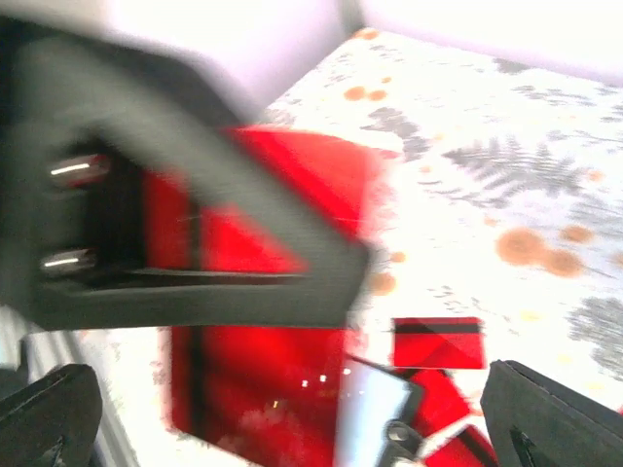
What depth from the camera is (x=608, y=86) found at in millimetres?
538

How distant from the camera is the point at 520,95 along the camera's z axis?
0.573 m

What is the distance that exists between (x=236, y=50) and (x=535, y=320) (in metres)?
0.595

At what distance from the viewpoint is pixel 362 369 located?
0.414m

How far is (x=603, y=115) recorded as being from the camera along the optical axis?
1.690 ft

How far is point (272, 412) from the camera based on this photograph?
0.329 ft

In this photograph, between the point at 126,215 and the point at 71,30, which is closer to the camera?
the point at 71,30

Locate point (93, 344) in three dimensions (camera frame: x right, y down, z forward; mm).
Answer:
(-292, 150, 540)

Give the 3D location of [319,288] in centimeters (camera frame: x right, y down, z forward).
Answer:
(0.1, 1.1, 8.1)

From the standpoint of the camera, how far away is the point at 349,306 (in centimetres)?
8.1

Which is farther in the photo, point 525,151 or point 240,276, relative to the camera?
point 525,151

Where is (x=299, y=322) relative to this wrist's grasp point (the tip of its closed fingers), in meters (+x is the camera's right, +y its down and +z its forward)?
(0.001, -0.017, -0.011)

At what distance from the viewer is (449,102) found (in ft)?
1.986

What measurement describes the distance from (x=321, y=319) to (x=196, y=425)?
54mm

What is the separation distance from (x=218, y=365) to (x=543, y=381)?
2.76 inches

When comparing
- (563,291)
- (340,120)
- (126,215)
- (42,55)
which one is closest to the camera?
(42,55)

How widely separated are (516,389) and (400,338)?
351mm

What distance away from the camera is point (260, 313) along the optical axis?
0.085 m

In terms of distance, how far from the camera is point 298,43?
76.9 centimetres

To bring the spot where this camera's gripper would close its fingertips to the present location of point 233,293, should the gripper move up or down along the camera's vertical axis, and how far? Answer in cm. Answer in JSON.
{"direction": "up", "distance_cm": 2.3}

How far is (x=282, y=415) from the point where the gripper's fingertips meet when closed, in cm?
1.1

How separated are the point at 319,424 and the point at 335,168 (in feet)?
0.195

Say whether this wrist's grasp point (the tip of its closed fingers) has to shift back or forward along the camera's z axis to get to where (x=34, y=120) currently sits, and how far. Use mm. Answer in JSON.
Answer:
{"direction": "back", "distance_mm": 18}

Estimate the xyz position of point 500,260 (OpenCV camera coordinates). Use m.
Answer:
(0.197, 0.028, 0.447)

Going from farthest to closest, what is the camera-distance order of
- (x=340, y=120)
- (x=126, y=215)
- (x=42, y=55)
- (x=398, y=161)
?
(x=340, y=120), (x=398, y=161), (x=126, y=215), (x=42, y=55)

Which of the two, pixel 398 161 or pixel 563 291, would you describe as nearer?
pixel 563 291

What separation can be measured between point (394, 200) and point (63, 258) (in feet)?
1.560
